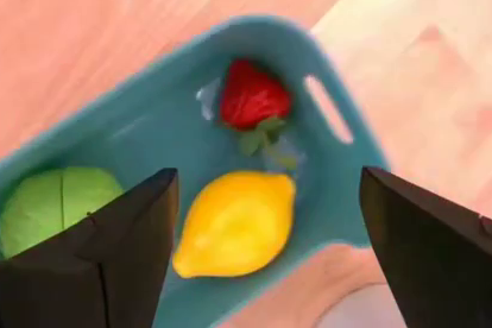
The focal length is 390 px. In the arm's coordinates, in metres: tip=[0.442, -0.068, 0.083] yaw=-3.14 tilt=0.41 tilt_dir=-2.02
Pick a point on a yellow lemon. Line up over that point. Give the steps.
Yellow lemon: at (238, 224)
Spot straight below the gripper: (221, 156)
Gap right in the picture: about 0.001 m
Gap up in the picture: about -0.025 m
Picture right, in the arm's axes = (cos(yaw), sin(yaw)) = (cos(-3.14), sin(-3.14)) = (-1.000, -0.002)
Picture up, in the arm's axes = (-sin(yaw), cos(yaw)) = (0.002, -1.000)
Move = gap right * picture right + gap up * picture up = 0.001 * (-1.000, -0.002) + (-0.025) * (0.002, -1.000) = (-0.001, 0.025) m
Goal = tip + move = (0.442, -0.068) + (-0.001, 0.025) = (0.441, -0.043) m
Length of the move = sqrt((-0.001)^2 + 0.025^2) = 0.025 m
Lined up to begin with (within 0.02 m)? 0.025 >= 0.02, so no
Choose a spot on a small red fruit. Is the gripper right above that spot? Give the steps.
Small red fruit: at (257, 101)
Spot straight below the gripper: (221, 156)
Gap right in the picture: about 0.011 m
Gap up in the picture: about 0.026 m
Picture right, in the arm's axes = (cos(yaw), sin(yaw)) = (cos(-3.14), sin(-3.14)) = (-1.000, -0.002)
Picture up, in the arm's axes = (-sin(yaw), cos(yaw)) = (0.002, -1.000)
Move = gap right * picture right + gap up * picture up = 0.011 * (-1.000, -0.002) + 0.026 * (0.002, -1.000) = (-0.011, -0.026) m
Goal = tip + move = (0.442, -0.068) + (-0.011, -0.026) = (0.431, -0.094) m
Length of the move = sqrt((-0.011)^2 + (-0.026)^2) = 0.028 m
Lined up (within 0.02 m)? 0.028 >= 0.02, so no
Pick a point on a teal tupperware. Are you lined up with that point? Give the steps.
Teal tupperware: at (149, 127)
Spot straight below the gripper: (221, 156)
Gap right in the picture: about -0.036 m
Gap up in the picture: about 0.014 m
Picture right, in the arm's axes = (cos(yaw), sin(yaw)) = (cos(-3.14), sin(-3.14)) = (-1.000, -0.002)
Picture up, in the arm's axes = (-sin(yaw), cos(yaw)) = (0.002, -1.000)
Move = gap right * picture right + gap up * picture up = -0.036 * (-1.000, -0.002) + 0.014 * (0.002, -1.000) = (0.036, -0.014) m
Goal = tip + move = (0.442, -0.068) + (0.036, -0.014) = (0.478, -0.082) m
Length of the move = sqrt(0.036^2 + (-0.014)^2) = 0.039 m
Lined up (within 0.02 m)? 0.039 >= 0.02, so no
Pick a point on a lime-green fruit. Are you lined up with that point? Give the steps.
Lime-green fruit: at (58, 194)
Spot straight below the gripper: (221, 156)
Gap right in the picture: about -0.069 m
Gap up in the picture: about -0.012 m
Picture right, in the arm's axes = (cos(yaw), sin(yaw)) = (cos(-3.14), sin(-3.14)) = (-1.000, -0.002)
Picture up, in the arm's axes = (-sin(yaw), cos(yaw)) = (0.002, -1.000)
Move = gap right * picture right + gap up * picture up = -0.069 * (-1.000, -0.002) + (-0.012) * (0.002, -1.000) = (0.069, 0.012) m
Goal = tip + move = (0.442, -0.068) + (0.069, 0.012) = (0.511, -0.056) m
Length of the move = sqrt(0.069^2 + 0.012^2) = 0.070 m
Lined up (within 0.02 m)? 0.070 >= 0.02, so no
